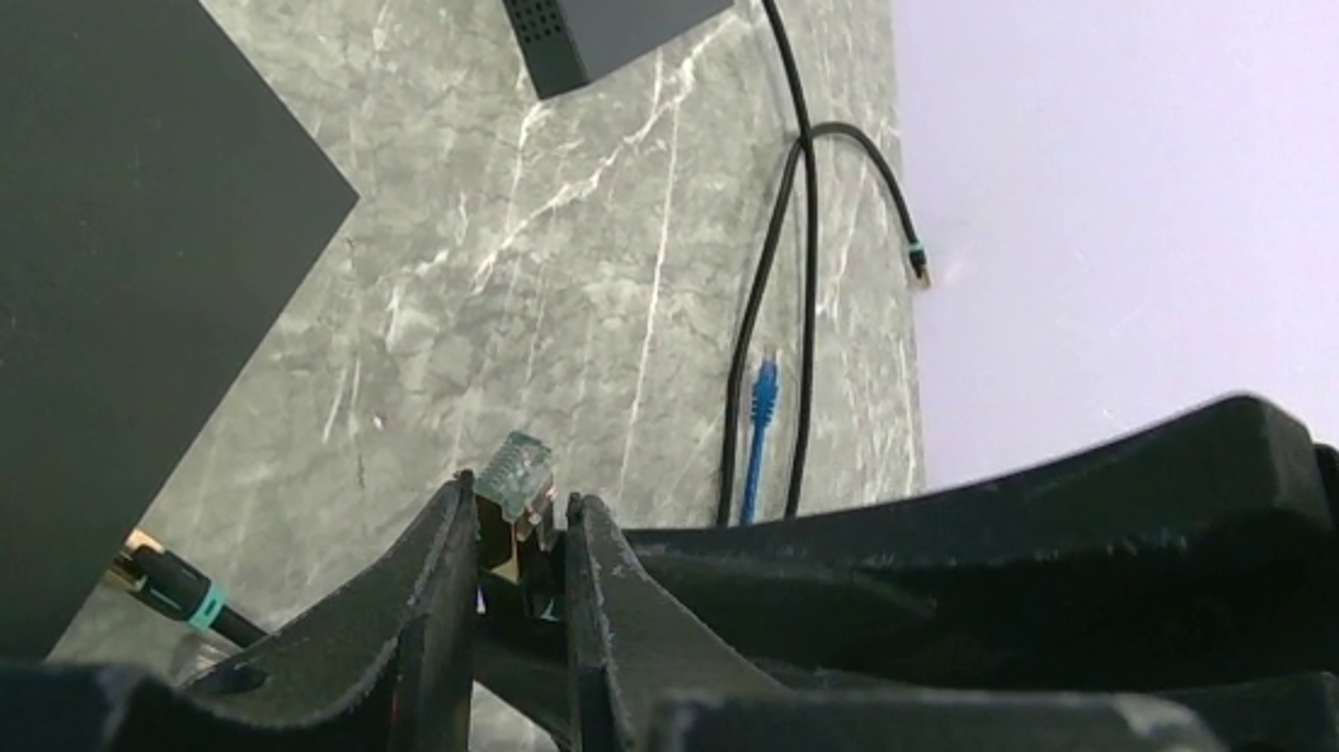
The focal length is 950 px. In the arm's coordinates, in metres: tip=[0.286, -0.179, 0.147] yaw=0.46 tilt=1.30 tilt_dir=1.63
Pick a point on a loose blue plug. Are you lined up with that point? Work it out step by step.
Loose blue plug: at (760, 386)
Spot straight below the gripper: (144, 529)
Gap right in the image ≈ 0.338 m
Gap up in the image ≈ 0.096 m
Image right, in the arm's axes = (cos(yaw), sin(yaw)) = (cos(0.46), sin(0.46)) = (0.896, 0.444)
Image up, in the arm's axes = (-sin(yaw), cos(yaw)) = (-0.444, 0.896)
Move = gap right × image right + gap up × image up = 0.338 × (0.896, 0.444) + 0.096 × (-0.444, 0.896) = (0.260, 0.236) m
Target = tip + move = (0.286, -0.179) + (0.260, 0.236) = (0.546, 0.057) m
Distance to move = √(0.260² + 0.236²) = 0.351 m
Lined up (within 0.02 m)? 0.351 ≥ 0.02, so no
